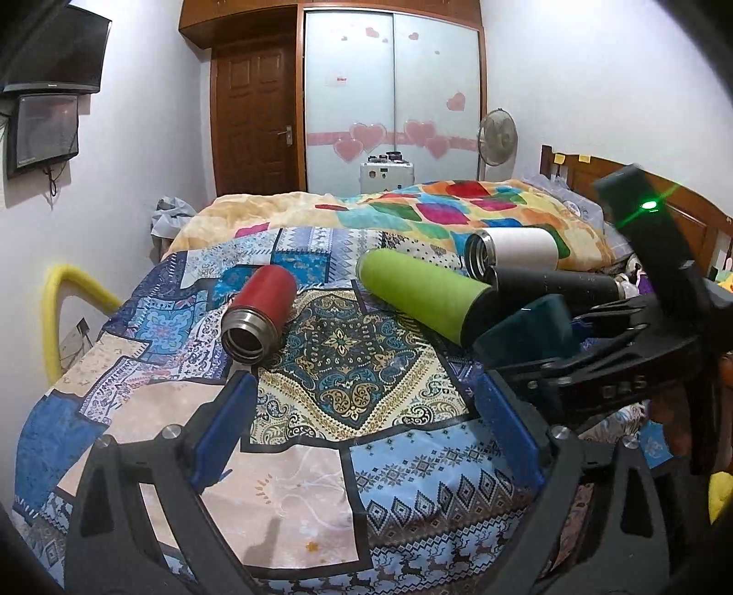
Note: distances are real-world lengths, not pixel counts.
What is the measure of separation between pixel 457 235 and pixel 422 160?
165.1 centimetres

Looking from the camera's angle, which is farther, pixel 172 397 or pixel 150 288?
pixel 150 288

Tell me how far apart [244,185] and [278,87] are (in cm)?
103.8

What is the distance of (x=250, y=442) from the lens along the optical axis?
16.9cm

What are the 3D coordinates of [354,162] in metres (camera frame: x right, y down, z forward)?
(-0.100, -1.031, 2.014)

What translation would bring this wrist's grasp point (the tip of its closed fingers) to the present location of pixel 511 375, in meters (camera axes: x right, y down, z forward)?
(0.082, 0.011, 0.011)

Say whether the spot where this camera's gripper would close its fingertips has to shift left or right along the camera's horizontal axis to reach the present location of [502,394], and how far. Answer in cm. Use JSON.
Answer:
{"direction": "right", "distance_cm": 4.9}

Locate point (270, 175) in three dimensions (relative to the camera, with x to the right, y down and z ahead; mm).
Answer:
(-933, -1166, 2447)

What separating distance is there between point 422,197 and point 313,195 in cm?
45.3

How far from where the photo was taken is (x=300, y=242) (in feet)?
1.866

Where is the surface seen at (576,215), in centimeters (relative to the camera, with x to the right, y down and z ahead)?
(92.7, -35.4, 95.9)

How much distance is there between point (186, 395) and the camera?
20.3cm

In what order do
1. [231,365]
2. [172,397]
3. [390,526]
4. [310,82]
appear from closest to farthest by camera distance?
1. [390,526]
2. [172,397]
3. [231,365]
4. [310,82]

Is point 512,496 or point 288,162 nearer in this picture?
point 512,496

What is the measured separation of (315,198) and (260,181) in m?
1.761

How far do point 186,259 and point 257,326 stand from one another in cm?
51.8

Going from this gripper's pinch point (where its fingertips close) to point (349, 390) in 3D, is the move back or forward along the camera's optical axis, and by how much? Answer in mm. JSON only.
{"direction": "forward", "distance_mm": 89}

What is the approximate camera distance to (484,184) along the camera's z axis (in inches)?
44.29

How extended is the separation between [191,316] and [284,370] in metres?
0.379

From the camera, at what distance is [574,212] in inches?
38.84

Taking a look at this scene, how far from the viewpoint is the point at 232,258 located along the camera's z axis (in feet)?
1.835

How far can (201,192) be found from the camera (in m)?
2.218

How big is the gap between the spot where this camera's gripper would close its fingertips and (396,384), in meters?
0.107

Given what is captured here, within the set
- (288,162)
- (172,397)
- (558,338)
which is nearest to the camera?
(558,338)

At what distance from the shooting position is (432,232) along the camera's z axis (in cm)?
70.5

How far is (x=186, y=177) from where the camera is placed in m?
1.859
